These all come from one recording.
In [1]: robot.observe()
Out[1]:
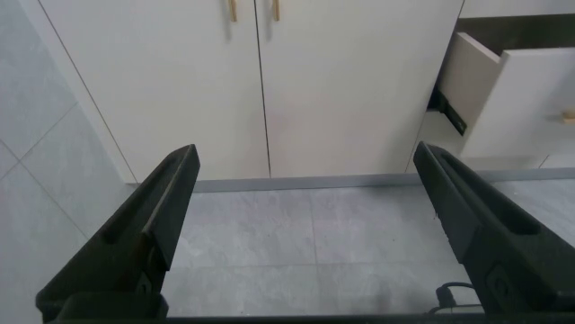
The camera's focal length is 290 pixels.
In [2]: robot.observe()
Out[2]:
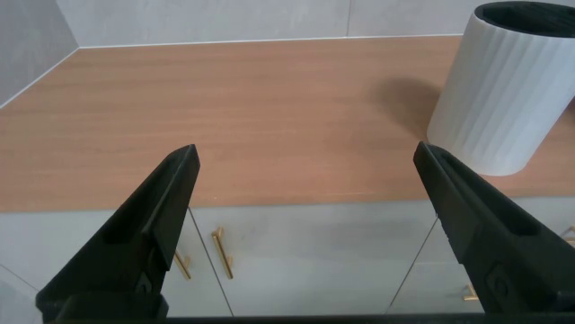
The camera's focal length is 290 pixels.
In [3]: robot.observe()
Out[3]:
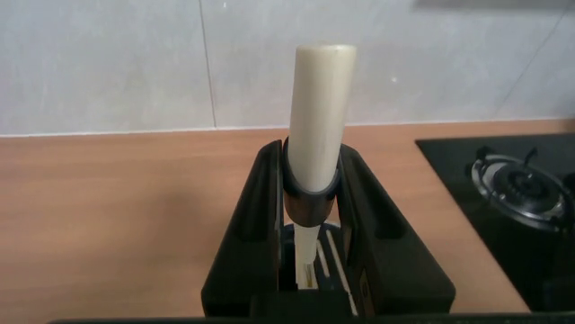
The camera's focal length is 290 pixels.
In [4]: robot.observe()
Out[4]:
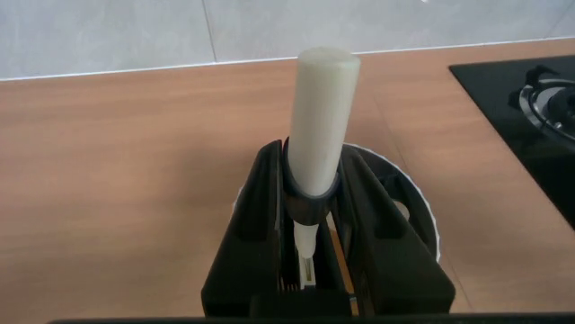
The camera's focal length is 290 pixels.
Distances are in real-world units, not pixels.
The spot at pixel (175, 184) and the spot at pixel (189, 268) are 0.127m apart.
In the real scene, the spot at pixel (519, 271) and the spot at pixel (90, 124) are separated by 0.675m, point to point.
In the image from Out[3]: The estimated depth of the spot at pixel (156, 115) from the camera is 0.672m.
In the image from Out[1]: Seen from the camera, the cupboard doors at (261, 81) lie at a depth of 0.684m.
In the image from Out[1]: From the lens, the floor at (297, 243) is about 0.896m away.
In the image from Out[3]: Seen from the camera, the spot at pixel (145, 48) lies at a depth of 0.561m.
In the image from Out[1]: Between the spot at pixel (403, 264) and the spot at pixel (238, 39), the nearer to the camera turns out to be the spot at pixel (238, 39).
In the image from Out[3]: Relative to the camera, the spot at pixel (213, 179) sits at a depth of 0.572m.
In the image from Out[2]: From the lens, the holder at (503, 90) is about 0.346m away.
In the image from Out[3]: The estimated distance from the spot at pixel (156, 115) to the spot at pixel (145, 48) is 0.160m.
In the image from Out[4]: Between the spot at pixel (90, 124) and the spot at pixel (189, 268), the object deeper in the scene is the spot at pixel (90, 124).
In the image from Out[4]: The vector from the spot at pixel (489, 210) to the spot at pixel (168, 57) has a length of 0.626m.
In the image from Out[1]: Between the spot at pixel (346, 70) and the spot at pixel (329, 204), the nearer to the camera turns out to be the spot at pixel (346, 70).
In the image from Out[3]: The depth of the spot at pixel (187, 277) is 0.438m.
